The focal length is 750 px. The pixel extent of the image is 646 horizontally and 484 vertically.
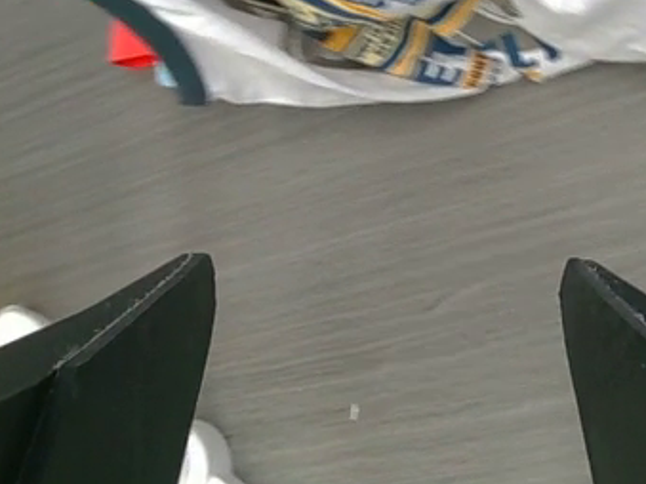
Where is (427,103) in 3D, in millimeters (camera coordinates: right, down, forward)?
(66, -87, 462)

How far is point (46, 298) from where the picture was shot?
56.9 cm

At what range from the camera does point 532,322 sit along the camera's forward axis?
40.3 cm

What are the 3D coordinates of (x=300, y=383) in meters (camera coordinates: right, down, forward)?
(-0.013, 0.085, 0.460)

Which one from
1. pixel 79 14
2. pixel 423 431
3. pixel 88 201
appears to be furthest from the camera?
pixel 79 14

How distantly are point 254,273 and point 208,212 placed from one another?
0.060 meters

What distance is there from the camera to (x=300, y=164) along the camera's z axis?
495 millimetres

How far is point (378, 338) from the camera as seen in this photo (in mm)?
443

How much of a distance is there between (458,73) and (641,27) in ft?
0.382

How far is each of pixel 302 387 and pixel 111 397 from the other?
363 mm

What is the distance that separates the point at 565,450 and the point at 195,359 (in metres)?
0.294

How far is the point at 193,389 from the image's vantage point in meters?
0.143

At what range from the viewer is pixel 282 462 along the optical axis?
1.487ft

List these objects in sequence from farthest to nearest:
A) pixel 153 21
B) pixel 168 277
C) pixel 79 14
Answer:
pixel 79 14 → pixel 153 21 → pixel 168 277

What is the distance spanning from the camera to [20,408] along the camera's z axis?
8.0 centimetres

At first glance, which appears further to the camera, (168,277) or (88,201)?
(88,201)

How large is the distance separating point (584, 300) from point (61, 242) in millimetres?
503

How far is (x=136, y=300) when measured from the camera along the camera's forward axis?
121mm

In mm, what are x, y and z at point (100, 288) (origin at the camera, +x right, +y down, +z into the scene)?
(-156, 32, 548)

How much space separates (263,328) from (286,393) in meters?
0.044

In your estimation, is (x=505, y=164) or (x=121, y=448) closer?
(x=121, y=448)

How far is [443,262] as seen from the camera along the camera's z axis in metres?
0.435

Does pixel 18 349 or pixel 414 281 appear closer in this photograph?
pixel 18 349
